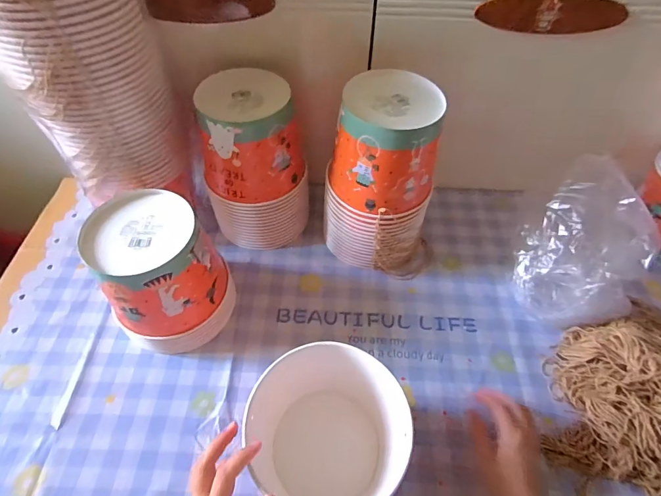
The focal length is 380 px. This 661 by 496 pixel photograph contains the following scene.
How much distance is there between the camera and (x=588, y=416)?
0.496 metres

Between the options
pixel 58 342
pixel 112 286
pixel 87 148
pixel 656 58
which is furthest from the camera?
pixel 656 58

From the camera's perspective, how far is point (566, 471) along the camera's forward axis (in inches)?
18.59

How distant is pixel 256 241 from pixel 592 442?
0.548 m

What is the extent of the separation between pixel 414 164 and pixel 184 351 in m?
0.410

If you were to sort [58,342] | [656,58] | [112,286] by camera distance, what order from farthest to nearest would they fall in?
[656,58], [58,342], [112,286]

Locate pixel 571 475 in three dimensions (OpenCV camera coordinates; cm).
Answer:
(29.4, 27.7, 46.9)

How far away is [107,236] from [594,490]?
65.8 cm

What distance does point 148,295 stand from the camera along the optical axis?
44.8 centimetres

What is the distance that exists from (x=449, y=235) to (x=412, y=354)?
0.814ft

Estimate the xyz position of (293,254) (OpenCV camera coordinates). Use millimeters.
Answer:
(-65, 12, 672)

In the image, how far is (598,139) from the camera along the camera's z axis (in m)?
0.735

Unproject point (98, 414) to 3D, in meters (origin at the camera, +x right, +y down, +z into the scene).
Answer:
(-0.301, 0.216, 0.499)

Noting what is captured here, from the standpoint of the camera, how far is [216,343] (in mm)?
564

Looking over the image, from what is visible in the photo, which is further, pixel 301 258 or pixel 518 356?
pixel 301 258

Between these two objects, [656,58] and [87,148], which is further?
[656,58]

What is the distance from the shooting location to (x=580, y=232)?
19.48 inches

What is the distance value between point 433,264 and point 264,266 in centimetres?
29.1

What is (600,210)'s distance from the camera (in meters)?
0.505

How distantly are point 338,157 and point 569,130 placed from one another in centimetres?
53.2

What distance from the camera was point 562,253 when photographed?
19.78 inches

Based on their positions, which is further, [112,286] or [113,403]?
[113,403]

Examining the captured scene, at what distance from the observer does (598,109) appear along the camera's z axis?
0.724m
